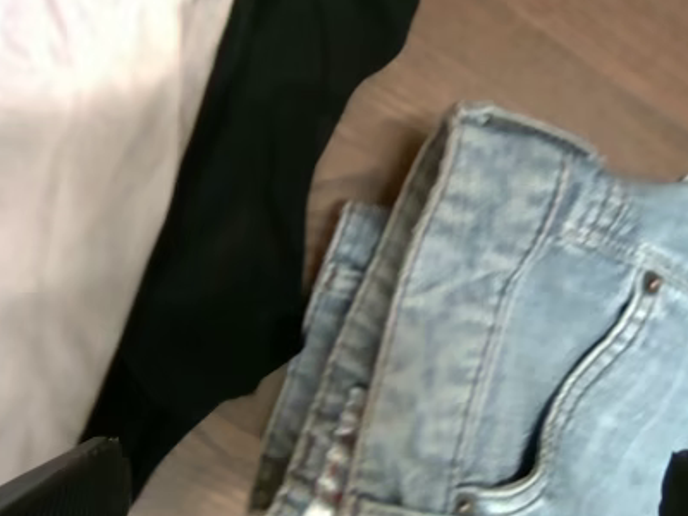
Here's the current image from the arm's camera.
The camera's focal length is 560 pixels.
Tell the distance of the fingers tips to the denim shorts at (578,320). 150 mm
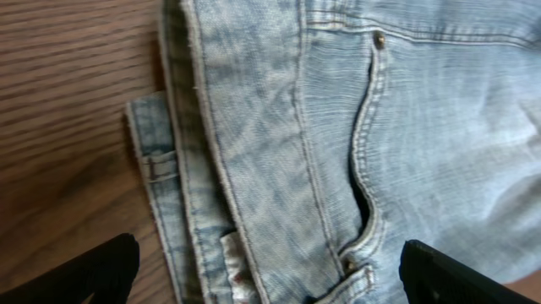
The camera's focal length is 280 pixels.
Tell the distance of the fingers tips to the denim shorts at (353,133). 85 mm
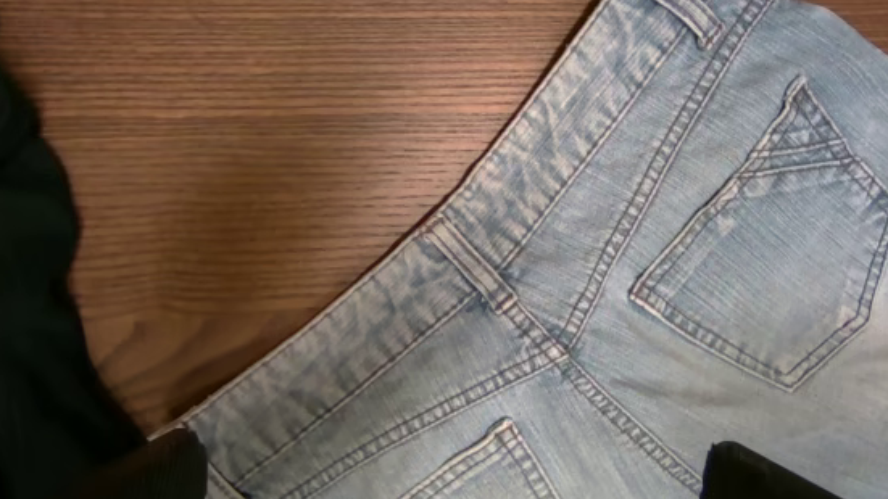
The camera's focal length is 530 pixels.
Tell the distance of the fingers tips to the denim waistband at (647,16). 245 mm
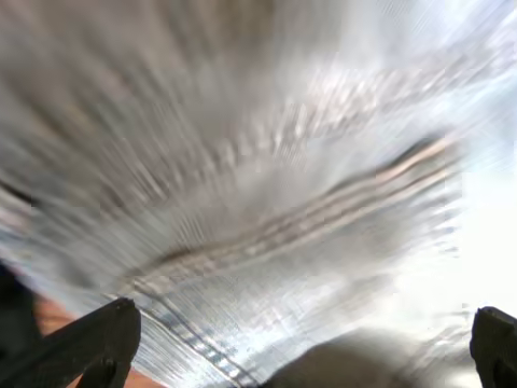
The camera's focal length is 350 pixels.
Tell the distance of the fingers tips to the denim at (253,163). 51 mm
